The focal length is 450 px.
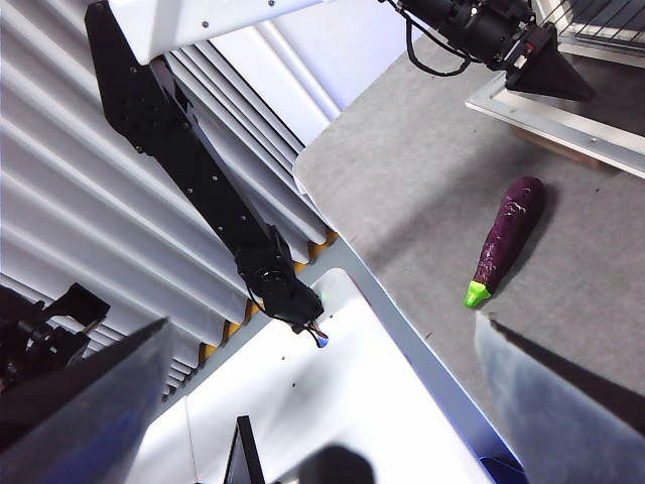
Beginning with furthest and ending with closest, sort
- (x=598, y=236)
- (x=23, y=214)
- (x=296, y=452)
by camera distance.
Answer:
(x=23, y=214) > (x=296, y=452) > (x=598, y=236)

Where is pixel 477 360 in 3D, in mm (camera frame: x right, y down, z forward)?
(153, 126, 475)

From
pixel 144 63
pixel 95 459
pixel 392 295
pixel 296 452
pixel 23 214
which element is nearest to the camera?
pixel 95 459

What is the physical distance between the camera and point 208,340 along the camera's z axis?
1.93 m

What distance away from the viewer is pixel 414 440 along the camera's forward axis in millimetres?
467

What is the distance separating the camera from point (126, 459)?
0.10 m

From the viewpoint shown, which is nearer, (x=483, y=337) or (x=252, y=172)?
(x=483, y=337)

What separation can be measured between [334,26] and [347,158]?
2.644 ft

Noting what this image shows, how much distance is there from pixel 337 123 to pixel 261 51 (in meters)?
0.66

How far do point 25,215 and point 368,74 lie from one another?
1.20 metres

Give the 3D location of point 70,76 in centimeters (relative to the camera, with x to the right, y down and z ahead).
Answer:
(-75.7, -47.8, 132.6)

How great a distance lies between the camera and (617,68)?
575 millimetres

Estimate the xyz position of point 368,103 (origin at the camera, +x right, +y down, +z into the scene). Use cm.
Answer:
(7.4, -27.0, 89.4)

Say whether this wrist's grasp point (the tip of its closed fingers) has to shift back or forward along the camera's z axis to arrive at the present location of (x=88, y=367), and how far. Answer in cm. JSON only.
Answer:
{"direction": "back", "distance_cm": 3.7}

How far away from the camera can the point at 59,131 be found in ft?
4.53

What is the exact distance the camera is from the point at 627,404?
85 millimetres

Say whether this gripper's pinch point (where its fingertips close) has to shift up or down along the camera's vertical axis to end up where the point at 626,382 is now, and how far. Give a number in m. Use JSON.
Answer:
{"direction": "down", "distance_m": 0.095}

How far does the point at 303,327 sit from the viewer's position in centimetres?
63.4

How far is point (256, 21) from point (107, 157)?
129.9cm

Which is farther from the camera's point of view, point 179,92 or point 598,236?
point 598,236

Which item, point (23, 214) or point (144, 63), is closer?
point (144, 63)

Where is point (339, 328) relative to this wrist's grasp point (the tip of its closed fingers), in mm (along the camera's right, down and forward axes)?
(12, 92, 474)

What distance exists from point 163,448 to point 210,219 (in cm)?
40.5

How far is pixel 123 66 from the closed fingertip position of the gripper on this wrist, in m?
0.34

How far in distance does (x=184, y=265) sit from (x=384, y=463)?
4.695ft

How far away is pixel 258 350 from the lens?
2.226 ft

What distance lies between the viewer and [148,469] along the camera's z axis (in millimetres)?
679
